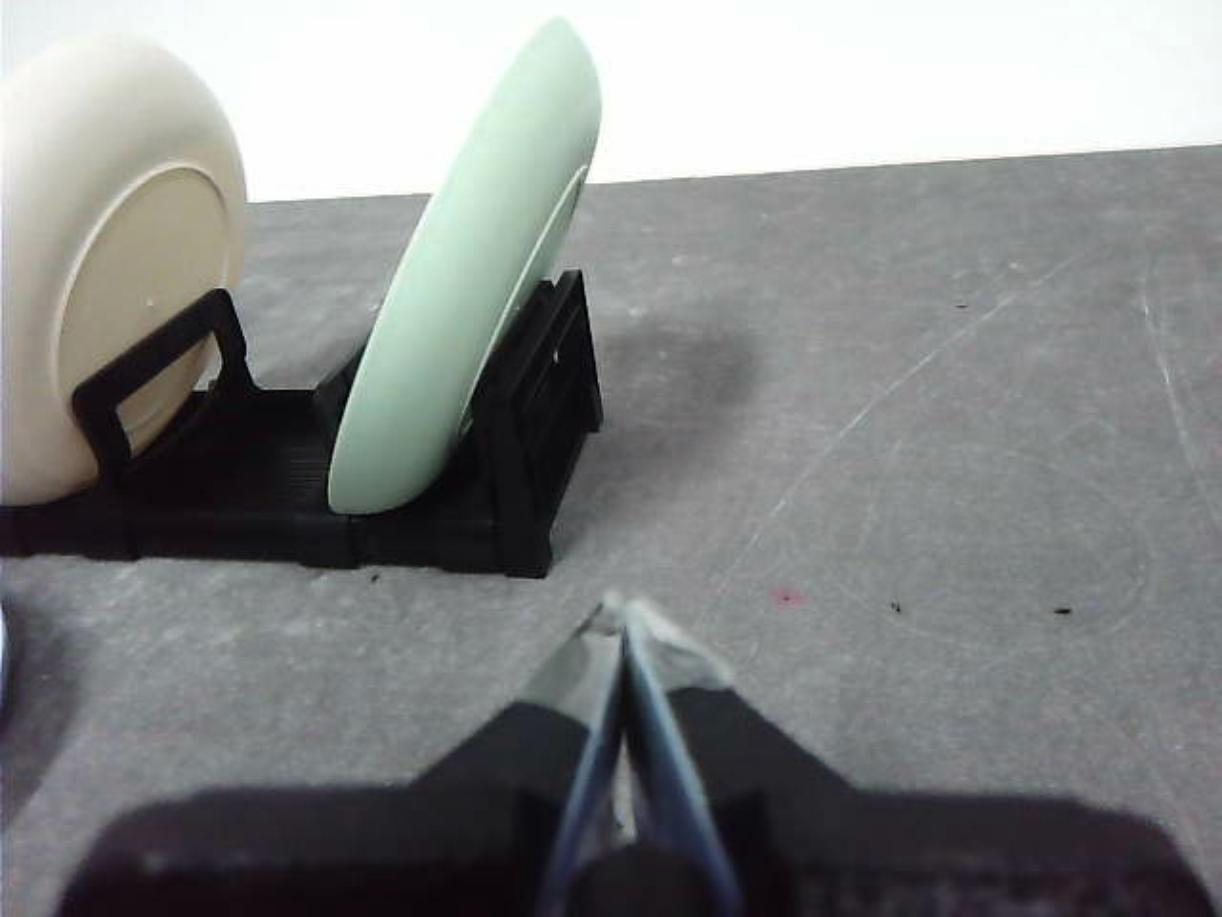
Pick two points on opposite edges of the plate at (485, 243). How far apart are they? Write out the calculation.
Real span ≈ 17.9 cm
Edge pixels: (341, 511), (587, 51)
Span in the image = √((587 - 341)² + (511 - 51)²) = 522 px
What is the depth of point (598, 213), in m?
0.697
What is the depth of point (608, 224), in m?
0.666
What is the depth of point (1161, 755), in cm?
23.9
